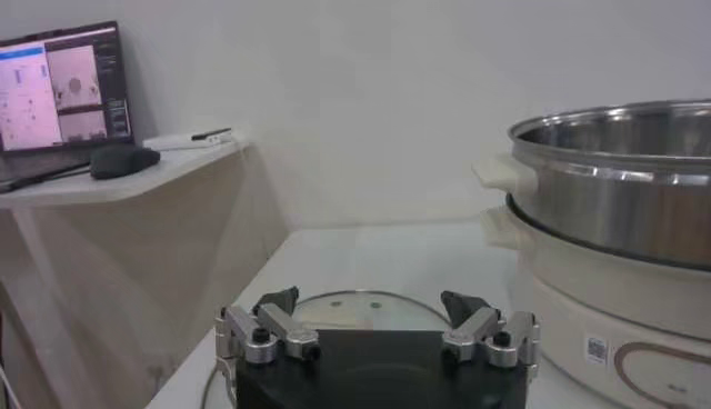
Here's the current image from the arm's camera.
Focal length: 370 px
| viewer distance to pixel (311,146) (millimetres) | 728 |
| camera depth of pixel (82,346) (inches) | 41.7 |
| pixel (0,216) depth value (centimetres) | 86.9 |
